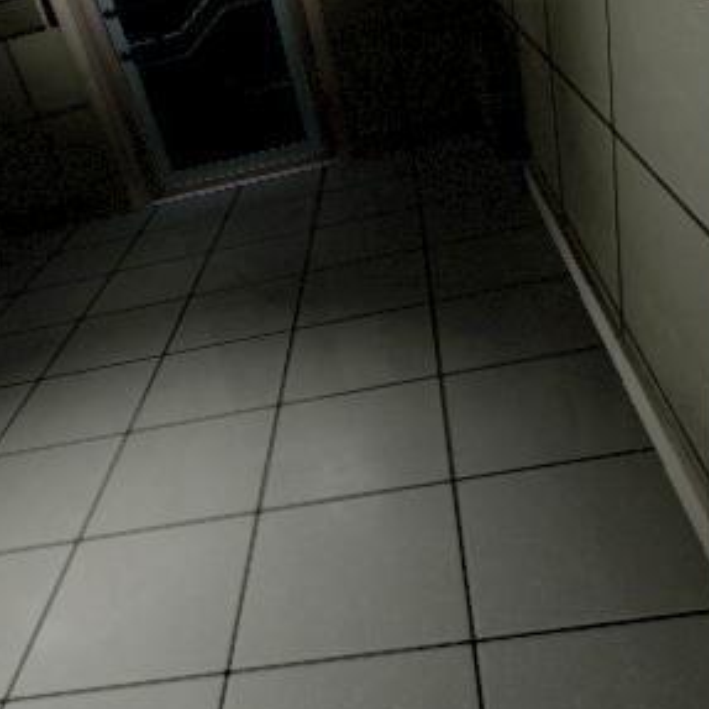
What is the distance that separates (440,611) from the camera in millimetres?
1567

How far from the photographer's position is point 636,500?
1.72 metres

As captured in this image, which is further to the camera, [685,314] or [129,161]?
[129,161]

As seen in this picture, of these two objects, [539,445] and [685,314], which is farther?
[539,445]

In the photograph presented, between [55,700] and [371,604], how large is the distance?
27.3 inches

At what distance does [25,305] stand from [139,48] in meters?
1.65

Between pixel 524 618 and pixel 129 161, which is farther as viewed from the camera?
pixel 129 161

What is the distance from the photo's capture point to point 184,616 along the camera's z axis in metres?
1.72

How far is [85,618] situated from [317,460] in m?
0.71

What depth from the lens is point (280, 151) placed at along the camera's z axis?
15.5 feet

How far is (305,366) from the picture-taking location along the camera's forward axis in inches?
102

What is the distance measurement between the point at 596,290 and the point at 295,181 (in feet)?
8.07

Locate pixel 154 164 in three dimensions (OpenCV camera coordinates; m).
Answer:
(-1.18, -1.09, 4.77)

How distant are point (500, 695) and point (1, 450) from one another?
189 centimetres

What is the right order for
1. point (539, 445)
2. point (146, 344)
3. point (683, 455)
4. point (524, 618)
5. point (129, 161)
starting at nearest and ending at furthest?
point (524, 618) < point (683, 455) < point (539, 445) < point (146, 344) < point (129, 161)

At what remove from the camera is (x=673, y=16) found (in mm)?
1341

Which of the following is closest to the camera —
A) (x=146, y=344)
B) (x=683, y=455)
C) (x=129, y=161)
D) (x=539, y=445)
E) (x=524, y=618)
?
(x=524, y=618)

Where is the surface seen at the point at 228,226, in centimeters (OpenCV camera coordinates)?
(-64, -63, 407)

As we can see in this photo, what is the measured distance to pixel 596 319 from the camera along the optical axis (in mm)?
2371

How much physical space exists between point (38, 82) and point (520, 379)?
345 cm

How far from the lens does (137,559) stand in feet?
6.33

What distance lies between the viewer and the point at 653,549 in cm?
159

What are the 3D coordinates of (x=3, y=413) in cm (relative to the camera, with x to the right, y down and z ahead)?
(-126, 23, 281)
